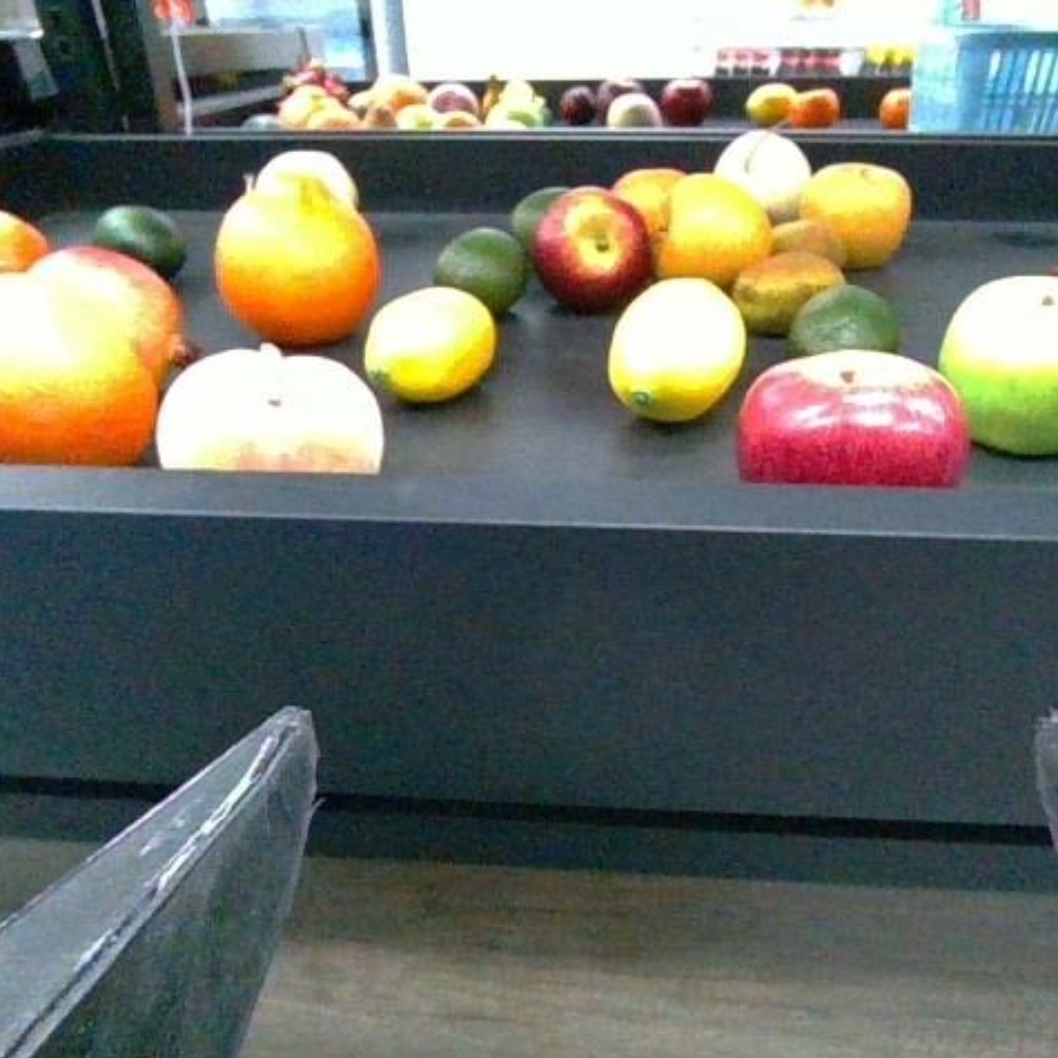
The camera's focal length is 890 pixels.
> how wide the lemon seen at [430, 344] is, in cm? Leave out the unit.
6.7
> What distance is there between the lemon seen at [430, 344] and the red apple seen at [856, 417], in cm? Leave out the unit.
23.8
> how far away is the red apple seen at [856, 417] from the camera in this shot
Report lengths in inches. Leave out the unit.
11.5
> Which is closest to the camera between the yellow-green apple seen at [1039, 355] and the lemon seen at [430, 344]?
yellow-green apple
